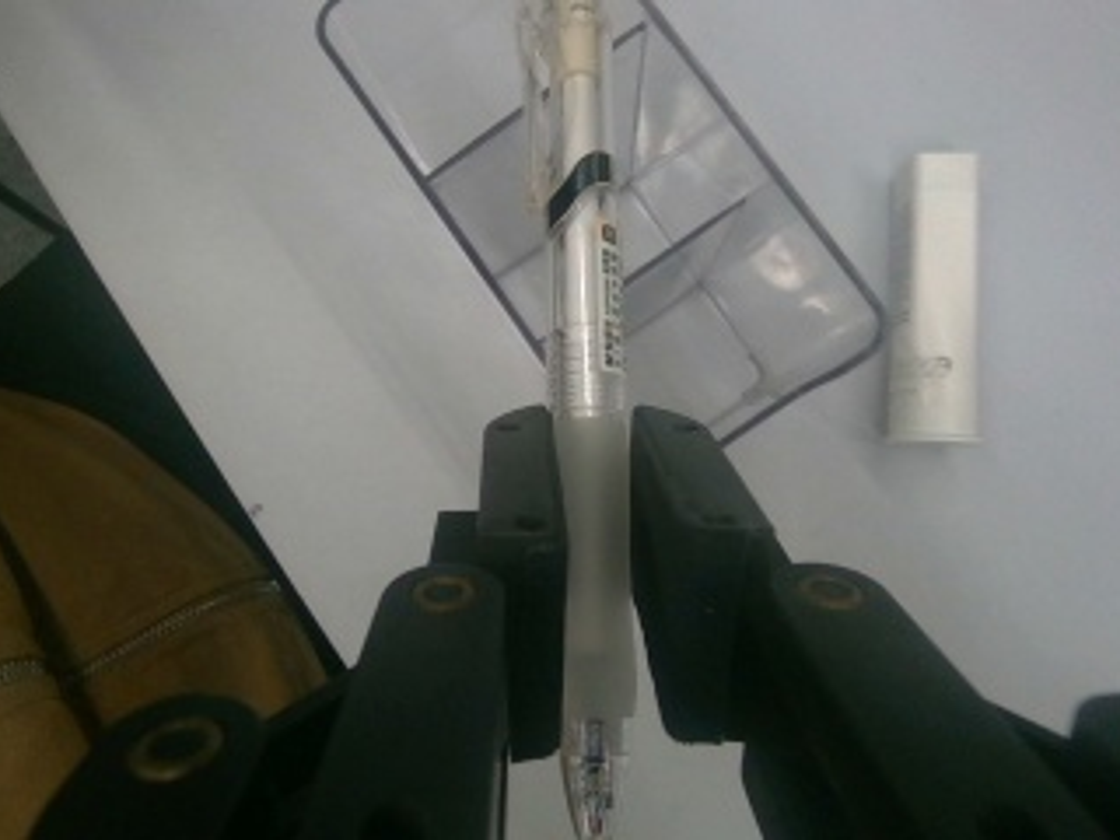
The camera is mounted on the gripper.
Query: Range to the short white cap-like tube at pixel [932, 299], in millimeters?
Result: Depth: 224 millimeters.
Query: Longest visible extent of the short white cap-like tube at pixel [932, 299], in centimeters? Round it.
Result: Roughly 9 centimeters.
